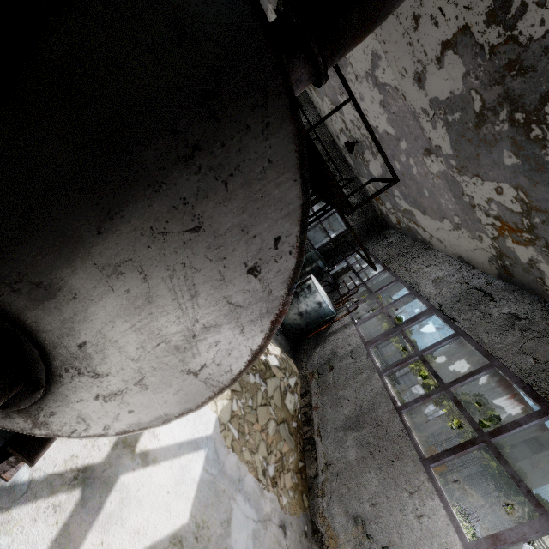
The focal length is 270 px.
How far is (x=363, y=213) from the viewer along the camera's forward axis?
648 inches

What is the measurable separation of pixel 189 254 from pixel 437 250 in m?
11.8

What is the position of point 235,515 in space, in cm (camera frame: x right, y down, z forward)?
(-60, 370, 421)

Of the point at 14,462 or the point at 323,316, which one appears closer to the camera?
the point at 14,462

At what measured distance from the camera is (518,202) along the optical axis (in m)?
5.40

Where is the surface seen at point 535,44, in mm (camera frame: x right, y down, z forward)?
(3304, -2914, 3473)

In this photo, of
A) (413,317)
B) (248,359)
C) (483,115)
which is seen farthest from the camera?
(413,317)

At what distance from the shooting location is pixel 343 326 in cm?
1068

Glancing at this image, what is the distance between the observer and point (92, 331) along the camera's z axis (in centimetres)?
187

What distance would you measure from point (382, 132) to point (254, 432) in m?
9.57

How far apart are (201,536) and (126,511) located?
1.18 meters

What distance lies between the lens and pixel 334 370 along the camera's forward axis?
29.4 feet

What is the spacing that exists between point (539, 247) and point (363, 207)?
1126 cm

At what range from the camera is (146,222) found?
5.29ft

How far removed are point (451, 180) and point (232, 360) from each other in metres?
7.70

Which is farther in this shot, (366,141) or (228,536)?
(366,141)

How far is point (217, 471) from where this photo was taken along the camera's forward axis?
4398 millimetres

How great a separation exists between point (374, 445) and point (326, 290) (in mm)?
8624

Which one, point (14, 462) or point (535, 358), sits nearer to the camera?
point (14, 462)

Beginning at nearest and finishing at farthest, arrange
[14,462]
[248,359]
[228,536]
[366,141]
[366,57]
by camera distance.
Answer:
[248,359]
[14,462]
[228,536]
[366,57]
[366,141]

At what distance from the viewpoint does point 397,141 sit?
848cm

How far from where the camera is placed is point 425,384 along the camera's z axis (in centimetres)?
4378

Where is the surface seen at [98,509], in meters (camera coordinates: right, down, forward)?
(-1.81, 2.41, 2.82)
